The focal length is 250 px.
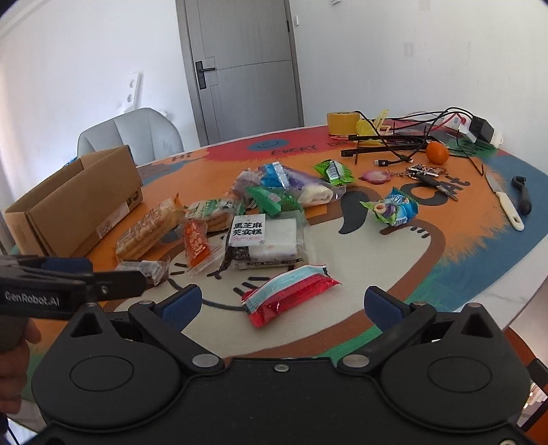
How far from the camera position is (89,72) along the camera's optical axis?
132.8 centimetres

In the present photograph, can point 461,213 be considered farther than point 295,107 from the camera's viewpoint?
No

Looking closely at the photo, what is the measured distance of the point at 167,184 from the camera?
0.43 m

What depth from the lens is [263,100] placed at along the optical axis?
74.18 inches

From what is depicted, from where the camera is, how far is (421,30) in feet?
1.83

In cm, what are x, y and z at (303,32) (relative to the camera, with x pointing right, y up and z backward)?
(15.7, 138.4, -144.2)

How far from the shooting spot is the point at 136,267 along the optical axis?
208mm

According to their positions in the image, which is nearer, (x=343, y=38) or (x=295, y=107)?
(x=343, y=38)

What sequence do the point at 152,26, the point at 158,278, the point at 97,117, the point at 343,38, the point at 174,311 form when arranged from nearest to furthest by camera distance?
the point at 174,311 → the point at 158,278 → the point at 343,38 → the point at 152,26 → the point at 97,117

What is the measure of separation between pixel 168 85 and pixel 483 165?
2.01 metres

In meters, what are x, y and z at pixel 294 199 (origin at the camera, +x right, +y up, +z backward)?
(0.013, 0.025, -0.250)

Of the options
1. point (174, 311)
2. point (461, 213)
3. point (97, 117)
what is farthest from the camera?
point (97, 117)

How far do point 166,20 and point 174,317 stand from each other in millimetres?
2180

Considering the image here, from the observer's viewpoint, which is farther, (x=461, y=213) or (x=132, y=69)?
(x=132, y=69)

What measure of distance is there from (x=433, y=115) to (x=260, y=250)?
78.6 cm

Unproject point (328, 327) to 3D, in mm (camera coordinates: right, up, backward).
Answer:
(32, -69, -163)

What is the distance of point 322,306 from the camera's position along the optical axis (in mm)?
178

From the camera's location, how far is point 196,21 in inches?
55.06

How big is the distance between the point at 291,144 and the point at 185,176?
232mm

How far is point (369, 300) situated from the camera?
11.7 centimetres

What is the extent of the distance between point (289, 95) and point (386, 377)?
216.4cm

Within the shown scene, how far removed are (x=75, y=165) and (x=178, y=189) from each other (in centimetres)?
22.6

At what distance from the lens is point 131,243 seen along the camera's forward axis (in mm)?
233
